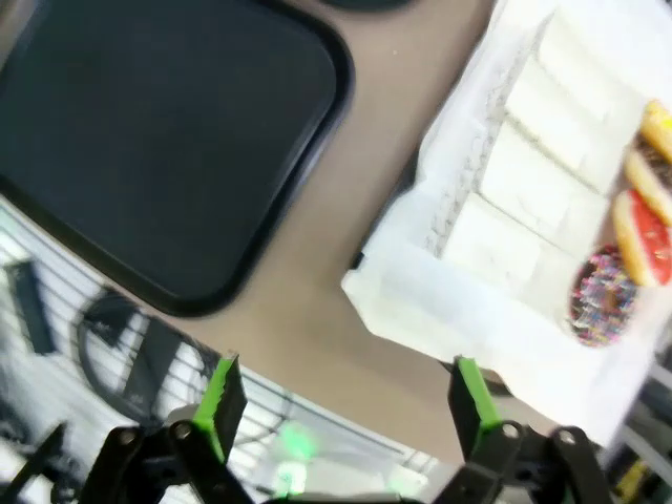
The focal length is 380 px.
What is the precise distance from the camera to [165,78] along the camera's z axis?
281 mm

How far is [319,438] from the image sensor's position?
505mm

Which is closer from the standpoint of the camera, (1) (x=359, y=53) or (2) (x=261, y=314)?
(1) (x=359, y=53)

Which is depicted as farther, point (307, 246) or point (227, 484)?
point (307, 246)

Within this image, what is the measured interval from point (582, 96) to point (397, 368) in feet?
0.94

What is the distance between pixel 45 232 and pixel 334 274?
294 mm

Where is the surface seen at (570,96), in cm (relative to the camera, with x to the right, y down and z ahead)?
(18.1, -12.6, 23.6)

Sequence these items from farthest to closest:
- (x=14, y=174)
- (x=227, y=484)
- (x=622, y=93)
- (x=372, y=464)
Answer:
(x=372, y=464), (x=14, y=174), (x=622, y=93), (x=227, y=484)

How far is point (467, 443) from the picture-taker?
0.10 metres

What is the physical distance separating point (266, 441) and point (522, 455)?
50.5 centimetres

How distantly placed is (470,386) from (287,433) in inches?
18.14

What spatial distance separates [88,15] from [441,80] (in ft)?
1.15

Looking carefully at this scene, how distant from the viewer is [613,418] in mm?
321

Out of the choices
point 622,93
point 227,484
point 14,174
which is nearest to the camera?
point 227,484

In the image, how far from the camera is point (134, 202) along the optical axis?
11.92 inches

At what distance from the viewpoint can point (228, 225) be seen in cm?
30.6

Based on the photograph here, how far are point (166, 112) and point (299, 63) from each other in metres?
0.12

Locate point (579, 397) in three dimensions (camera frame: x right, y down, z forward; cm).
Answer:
(24.5, 14.0, 31.2)

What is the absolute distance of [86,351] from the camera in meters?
0.49

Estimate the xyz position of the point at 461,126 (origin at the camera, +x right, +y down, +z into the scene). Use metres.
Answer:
(0.093, -0.099, 0.261)

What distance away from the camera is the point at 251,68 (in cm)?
28.1

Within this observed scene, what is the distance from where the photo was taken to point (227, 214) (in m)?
0.30

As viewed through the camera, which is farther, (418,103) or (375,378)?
(375,378)
